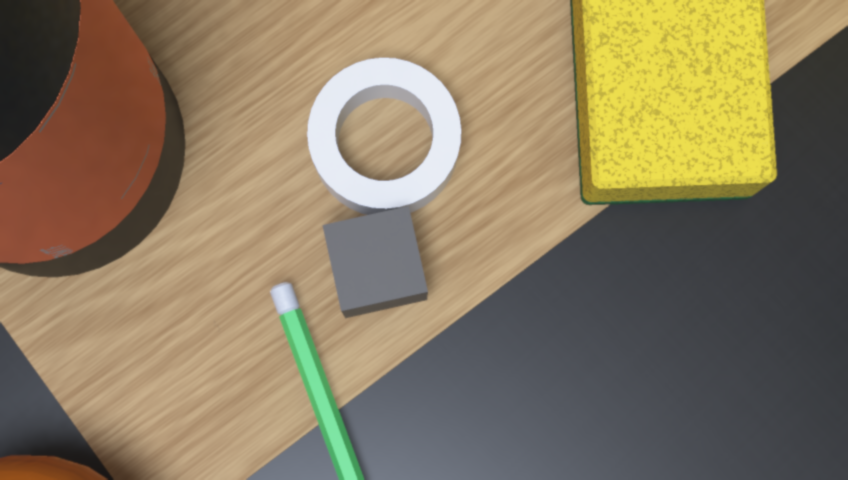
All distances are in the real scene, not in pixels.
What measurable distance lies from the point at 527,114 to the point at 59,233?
0.16 meters

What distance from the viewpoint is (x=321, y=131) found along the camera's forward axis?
0.47 m

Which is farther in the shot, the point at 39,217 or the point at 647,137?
the point at 647,137

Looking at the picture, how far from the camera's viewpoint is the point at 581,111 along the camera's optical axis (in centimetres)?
47.7

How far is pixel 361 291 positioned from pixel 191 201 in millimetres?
73

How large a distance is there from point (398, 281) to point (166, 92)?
0.10 meters

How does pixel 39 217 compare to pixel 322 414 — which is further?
pixel 322 414

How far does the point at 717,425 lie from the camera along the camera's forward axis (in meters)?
0.48

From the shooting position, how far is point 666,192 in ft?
1.53

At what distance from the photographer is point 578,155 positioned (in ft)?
1.61

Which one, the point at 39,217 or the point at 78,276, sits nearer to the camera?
the point at 39,217

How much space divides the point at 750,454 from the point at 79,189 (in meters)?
0.23

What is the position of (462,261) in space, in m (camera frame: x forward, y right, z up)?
(0.486, 0.013, -0.007)

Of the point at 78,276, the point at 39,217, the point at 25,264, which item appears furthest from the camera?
the point at 78,276

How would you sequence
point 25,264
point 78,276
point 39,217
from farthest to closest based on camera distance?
point 78,276 → point 25,264 → point 39,217

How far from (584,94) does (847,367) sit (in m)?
0.13

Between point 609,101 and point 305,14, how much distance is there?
0.11 metres

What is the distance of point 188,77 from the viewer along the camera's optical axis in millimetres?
494

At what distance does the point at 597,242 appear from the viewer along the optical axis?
0.49 metres

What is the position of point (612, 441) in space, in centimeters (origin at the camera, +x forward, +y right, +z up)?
(48.1, 6.2, -6.6)

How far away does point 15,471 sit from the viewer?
42.3 cm

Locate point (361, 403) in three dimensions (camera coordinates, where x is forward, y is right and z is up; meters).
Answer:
(0.482, -0.021, -0.054)

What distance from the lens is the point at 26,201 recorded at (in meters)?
0.37
